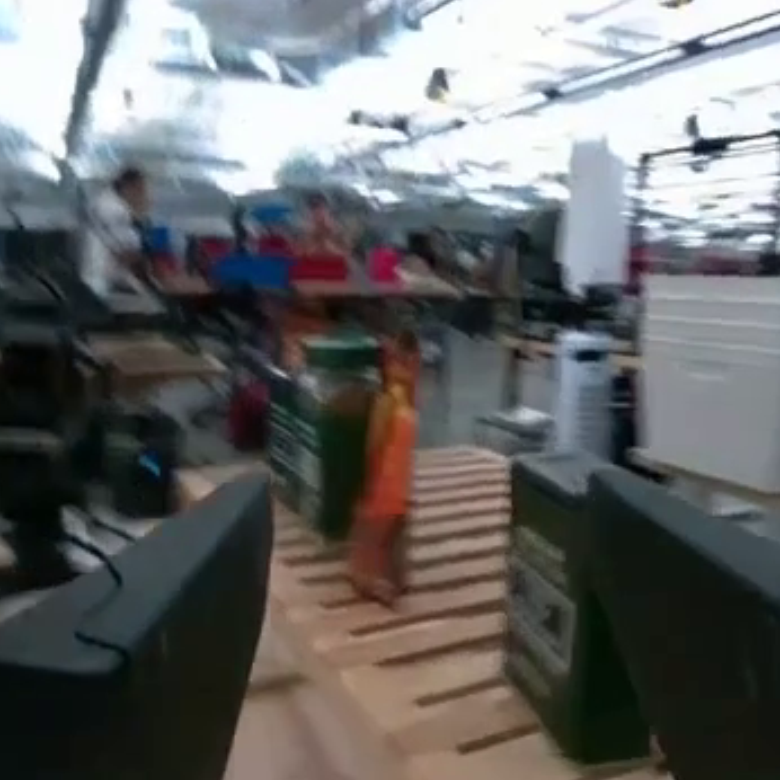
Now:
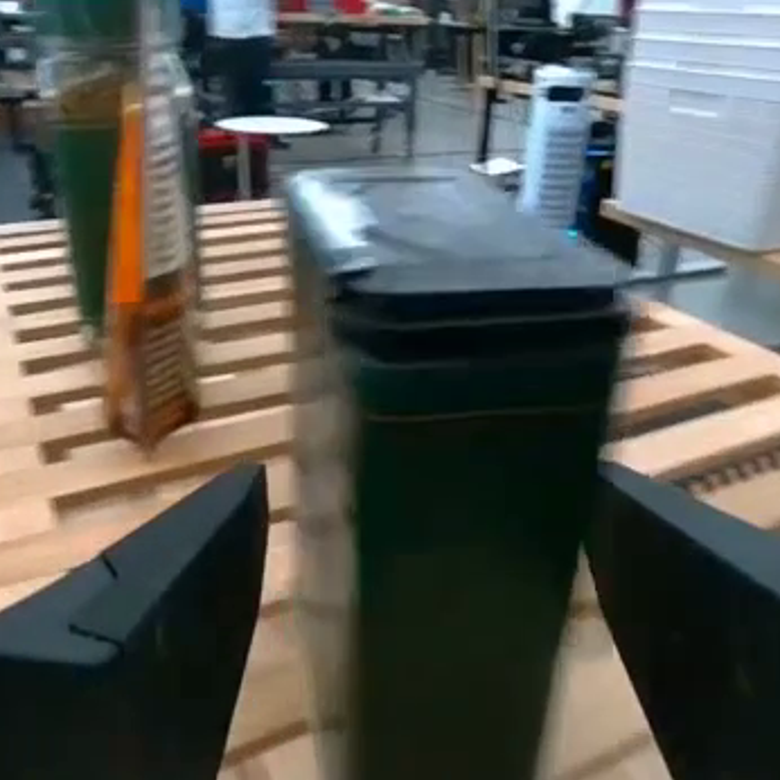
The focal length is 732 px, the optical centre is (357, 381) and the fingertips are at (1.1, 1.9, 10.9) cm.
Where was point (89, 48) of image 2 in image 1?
[339, 374]
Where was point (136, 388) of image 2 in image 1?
[388, 570]
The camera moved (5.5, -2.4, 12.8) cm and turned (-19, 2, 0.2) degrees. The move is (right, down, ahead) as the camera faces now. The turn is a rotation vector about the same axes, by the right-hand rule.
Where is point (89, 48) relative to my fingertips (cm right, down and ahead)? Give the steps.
Same point in image 1: (339, 374)
Lens distortion: small
Without the rotation = (339, 374) rotated by (19, -2, -0.2) degrees = (311, 121)
Disparity in x = 311 - 89 = 222 px
Pixels from centre = 311 - 357 = -46 px
Depth = (focal length × move right - pixels from centre × move ahead) / disparity = (732 × 5.5 - (-46) × 12.8) / 222 = (4026 - (-588.8)) / 222 = 4614.8 / 222 = 20.8 cm
Right of the camera = (x - centre x) × depth / focal length = (89 - 357) × 20.8 / 732 = -7.6 cm
Down from the camera = (y - centre y) × depth / focal length = (48 - 381) × 20.8 / 732 = -9.5 cm
From the fingertips = (right, down, depth) - fingertips = (-7.6, -9.5, 20.8) - (1.1, 1.9, 10.9) = (-8.7, -11.4, 9.9) cm
Would closing now pinch that exact spot? no
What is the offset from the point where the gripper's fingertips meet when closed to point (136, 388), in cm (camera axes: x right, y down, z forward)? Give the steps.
Same point in image 1: (388, 570)
Lens distortion: small
Without the rotation = (388, 570) rotated by (19, -2, -0.2) degrees = (362, 323)
Disparity in x = 362 - 136 = 226 px
Pixels from centre = 362 - 357 = 5 px
Depth = (focal length × move right - pixels from centre × move ahead) / disparity = (732 × 5.5 - 5 × 12.8) / 226 = (4026 - 64) / 226 = 3962 / 226 = 17.5 cm
Right of the camera = (x - centre x) × depth / focal length = (136 - 357) × 17.5 / 732 = -5.3 cm
Down from the camera = (y - centre y) × depth / focal length = (388 - 381) × 17.5 / 732 = 0.2 cm
From the fingertips = (right, down, depth) - fingertips = (-5.3, 0.2, 17.5) - (1.1, 1.9, 10.9) = (-6.4, -1.7, 6.6) cm
Would closing now pinch that exact spot? no
